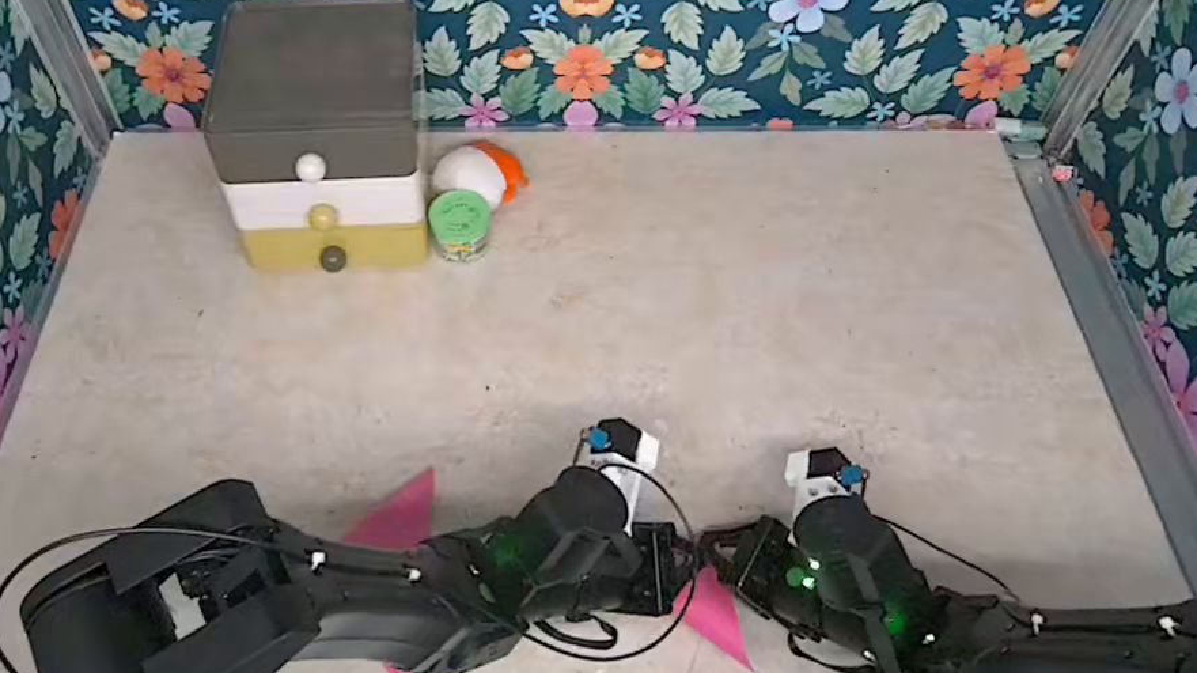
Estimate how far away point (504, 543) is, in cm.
68.9
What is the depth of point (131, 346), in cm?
104.1
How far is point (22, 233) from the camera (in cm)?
109.5
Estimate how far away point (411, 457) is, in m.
0.943
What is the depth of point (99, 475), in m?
0.956
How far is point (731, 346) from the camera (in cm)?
104.0
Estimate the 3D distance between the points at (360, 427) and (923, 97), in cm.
78.2
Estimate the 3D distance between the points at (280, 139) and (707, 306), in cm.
47.8
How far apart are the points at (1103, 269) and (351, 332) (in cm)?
86.3
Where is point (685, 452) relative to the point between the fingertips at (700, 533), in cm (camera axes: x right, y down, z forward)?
-0.2, -5.6, 7.2
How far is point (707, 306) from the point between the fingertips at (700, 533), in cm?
26.7
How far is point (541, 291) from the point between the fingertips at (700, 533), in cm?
31.1
